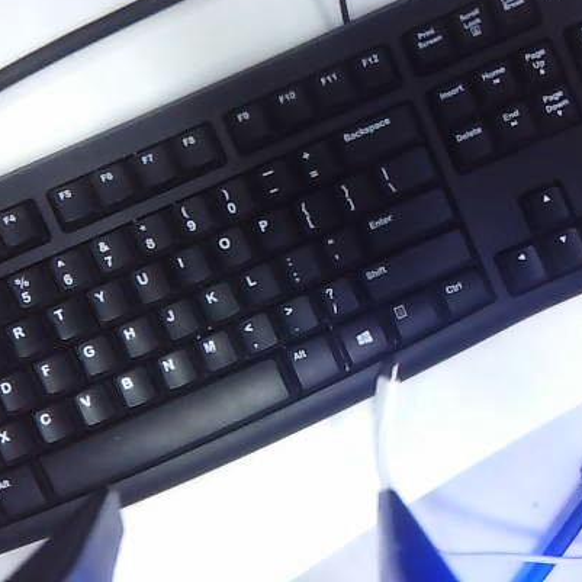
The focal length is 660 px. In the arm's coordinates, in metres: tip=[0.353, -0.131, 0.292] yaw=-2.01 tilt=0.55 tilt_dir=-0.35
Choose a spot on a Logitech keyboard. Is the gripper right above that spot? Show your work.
Logitech keyboard: pixel (141, 306)
Spot straight below the gripper: (309, 341)
Error right in the image ≈ -0.073 m
Error up in the image ≈ 0.012 m
Image right, in the arm's axes = (cos(yaw), sin(yaw)) = (cos(-2.01), sin(-2.01)) = (-0.425, -0.905)
Image up, in the arm's axes = (-sin(yaw), cos(yaw)) = (0.905, -0.425)
Move = error right × image right + error up × image up = -0.073 × (-0.425, -0.905) + 0.012 × (0.905, -0.425) = (0.042, 0.061) m
New position = tip + move = (0.353, -0.131) + (0.042, 0.061) = (0.395, -0.070) m
Distance to move = √(0.042² + 0.061²) = 0.074 m
Lined up (within 0.02 m)? 0.074 ≥ 0.02, so no
